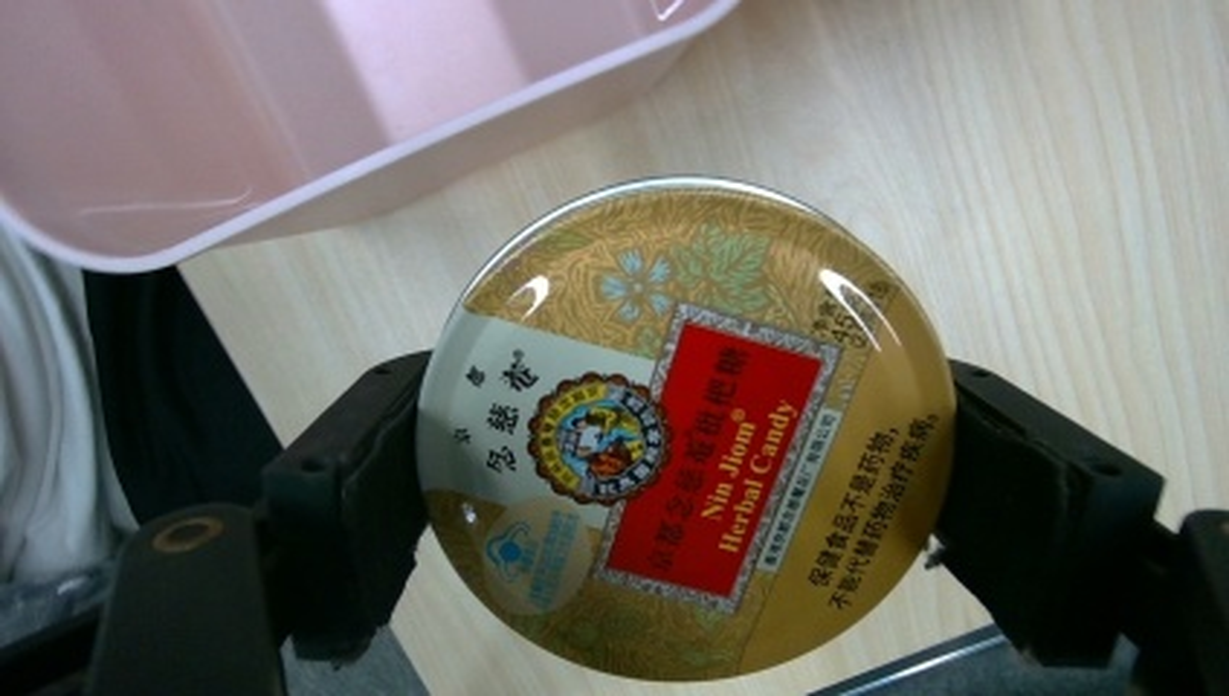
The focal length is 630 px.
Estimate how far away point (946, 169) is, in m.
0.25
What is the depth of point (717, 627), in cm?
7.7
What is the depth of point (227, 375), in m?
0.32
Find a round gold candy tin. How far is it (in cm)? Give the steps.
Location: (688, 407)
Endpoints: (418, 430), (952, 430)
Span in pixels = 952 - 418 = 534 px
Actual span ≈ 6.2 cm
Distance from the camera = focal length · actual span / span in pixels = 630 · 6.2 / 534 = 7.3 cm
